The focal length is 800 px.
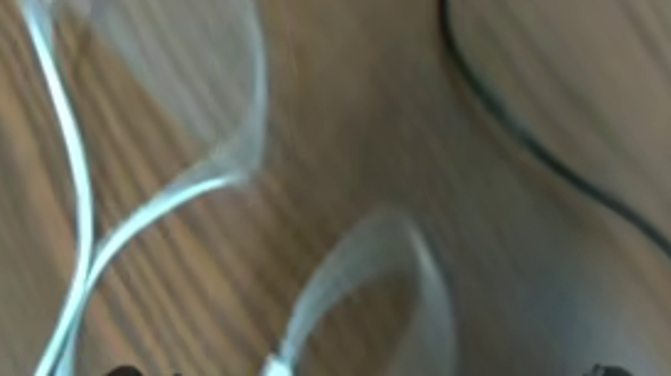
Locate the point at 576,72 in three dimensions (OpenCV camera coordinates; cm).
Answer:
(11.1, -5.3, 35.8)

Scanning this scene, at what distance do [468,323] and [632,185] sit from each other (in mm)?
106

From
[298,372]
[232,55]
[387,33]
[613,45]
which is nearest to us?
[298,372]

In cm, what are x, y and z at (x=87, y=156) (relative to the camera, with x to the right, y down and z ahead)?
(-8.5, -1.1, 27.8)

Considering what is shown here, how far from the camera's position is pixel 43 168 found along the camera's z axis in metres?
0.27

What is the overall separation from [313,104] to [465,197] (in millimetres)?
72

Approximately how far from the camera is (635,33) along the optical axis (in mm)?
377

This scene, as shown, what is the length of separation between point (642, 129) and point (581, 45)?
48mm

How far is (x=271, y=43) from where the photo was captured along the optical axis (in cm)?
31.4

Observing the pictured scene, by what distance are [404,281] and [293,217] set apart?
0.157 ft

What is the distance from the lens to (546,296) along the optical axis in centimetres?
31.9

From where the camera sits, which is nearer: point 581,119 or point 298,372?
point 298,372

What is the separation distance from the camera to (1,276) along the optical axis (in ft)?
0.85

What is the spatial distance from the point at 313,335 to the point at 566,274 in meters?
0.11

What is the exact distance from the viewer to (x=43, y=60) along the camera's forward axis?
0.28 meters

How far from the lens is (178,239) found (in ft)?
0.92

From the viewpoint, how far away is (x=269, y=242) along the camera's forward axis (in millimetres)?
290

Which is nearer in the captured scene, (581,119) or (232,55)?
(232,55)

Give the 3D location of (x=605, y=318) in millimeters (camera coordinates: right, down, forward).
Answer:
(110, 53, 324)

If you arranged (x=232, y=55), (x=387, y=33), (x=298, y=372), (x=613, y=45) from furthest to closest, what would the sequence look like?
(x=613, y=45)
(x=387, y=33)
(x=232, y=55)
(x=298, y=372)

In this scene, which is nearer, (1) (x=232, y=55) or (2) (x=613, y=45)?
(1) (x=232, y=55)

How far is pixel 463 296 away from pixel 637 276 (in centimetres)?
8.4

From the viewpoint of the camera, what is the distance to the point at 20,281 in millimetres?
260
